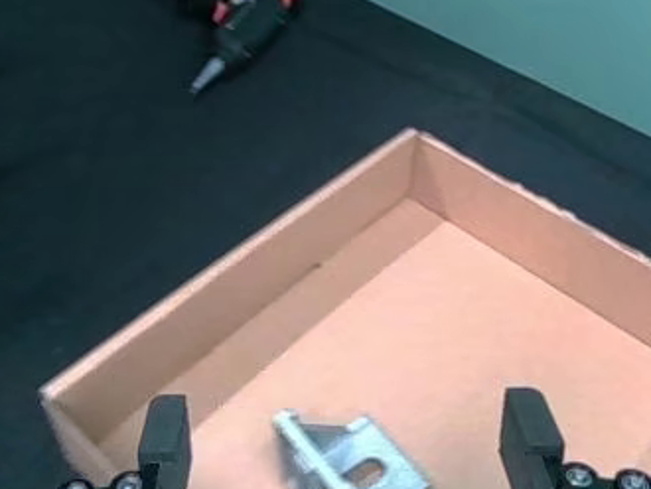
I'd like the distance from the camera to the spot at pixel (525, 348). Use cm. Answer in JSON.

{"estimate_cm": 33.1}

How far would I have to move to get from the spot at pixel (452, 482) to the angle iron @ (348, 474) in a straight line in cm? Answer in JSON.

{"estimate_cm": 3.8}

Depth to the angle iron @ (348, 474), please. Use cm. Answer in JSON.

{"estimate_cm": 28.0}

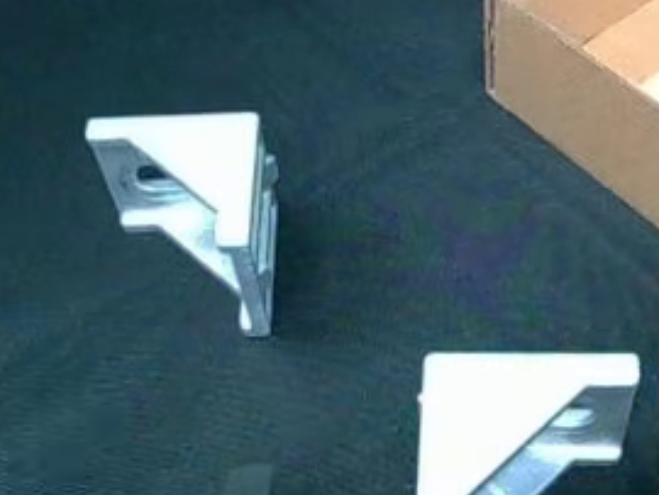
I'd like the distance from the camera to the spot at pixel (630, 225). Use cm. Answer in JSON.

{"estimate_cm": 23.3}

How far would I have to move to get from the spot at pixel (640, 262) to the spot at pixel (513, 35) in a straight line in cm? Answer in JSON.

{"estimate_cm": 6.4}

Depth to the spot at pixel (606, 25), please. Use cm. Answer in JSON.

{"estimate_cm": 26.9}

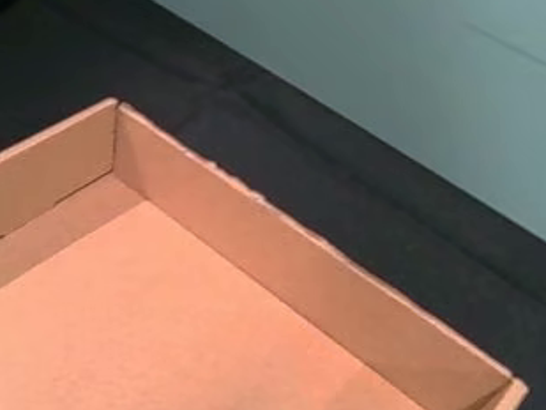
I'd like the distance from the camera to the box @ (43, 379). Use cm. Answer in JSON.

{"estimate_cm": 24.0}

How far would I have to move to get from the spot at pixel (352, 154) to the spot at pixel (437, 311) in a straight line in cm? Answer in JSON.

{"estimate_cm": 10.3}

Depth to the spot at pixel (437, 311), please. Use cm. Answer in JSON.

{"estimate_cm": 31.9}

